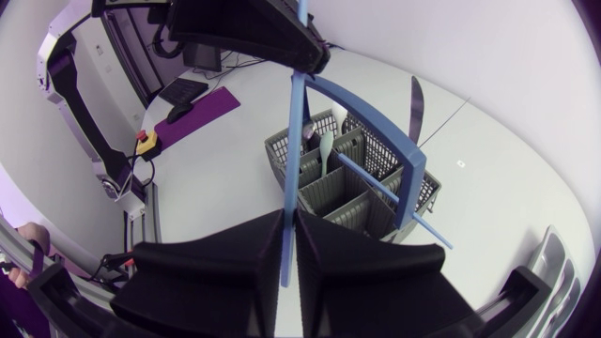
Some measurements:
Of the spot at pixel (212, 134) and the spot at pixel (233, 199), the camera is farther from the spot at pixel (212, 134).
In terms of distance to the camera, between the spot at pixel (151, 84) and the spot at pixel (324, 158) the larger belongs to the spot at pixel (151, 84).
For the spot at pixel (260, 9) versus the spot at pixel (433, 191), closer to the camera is the spot at pixel (260, 9).
